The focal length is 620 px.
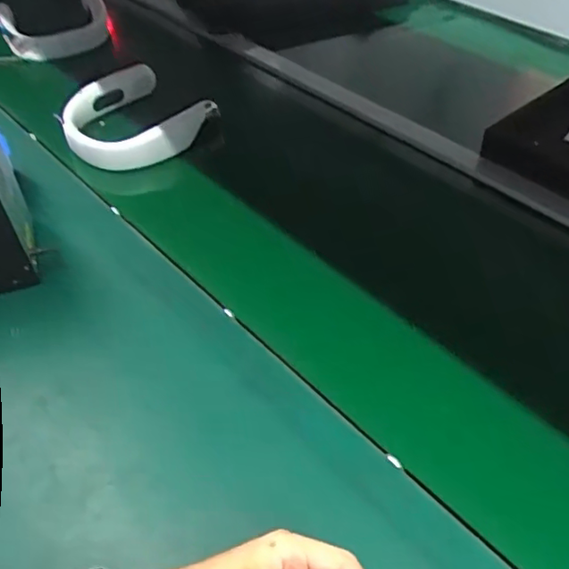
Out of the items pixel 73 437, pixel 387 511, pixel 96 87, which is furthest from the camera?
pixel 96 87

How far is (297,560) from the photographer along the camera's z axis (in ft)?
1.393

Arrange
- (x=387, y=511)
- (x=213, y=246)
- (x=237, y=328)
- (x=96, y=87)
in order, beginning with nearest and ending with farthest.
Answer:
(x=387, y=511)
(x=237, y=328)
(x=213, y=246)
(x=96, y=87)

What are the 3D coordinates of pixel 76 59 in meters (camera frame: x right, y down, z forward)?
(-0.374, -0.404, 1.107)

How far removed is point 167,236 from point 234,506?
0.389m

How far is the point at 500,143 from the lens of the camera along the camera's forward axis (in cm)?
90.7

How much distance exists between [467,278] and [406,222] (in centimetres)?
15.6

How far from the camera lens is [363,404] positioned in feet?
2.400

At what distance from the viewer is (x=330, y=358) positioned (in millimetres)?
732

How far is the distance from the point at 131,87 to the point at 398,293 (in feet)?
2.036

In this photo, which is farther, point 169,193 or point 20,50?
point 20,50

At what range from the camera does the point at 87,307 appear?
0.707 meters

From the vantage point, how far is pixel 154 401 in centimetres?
63.0

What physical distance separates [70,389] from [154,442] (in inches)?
4.53

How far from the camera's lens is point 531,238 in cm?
104.6

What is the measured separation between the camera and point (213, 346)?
26.09 inches

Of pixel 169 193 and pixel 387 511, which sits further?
pixel 169 193

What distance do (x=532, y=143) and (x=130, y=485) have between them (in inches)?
28.35

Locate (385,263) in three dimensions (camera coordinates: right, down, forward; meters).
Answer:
(0.197, -0.040, 1.202)

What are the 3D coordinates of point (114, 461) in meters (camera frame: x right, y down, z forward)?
(-0.161, 0.168, 0.586)

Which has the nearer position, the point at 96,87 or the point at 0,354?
the point at 0,354

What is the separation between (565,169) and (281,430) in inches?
22.33

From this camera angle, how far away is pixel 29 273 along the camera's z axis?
711 millimetres
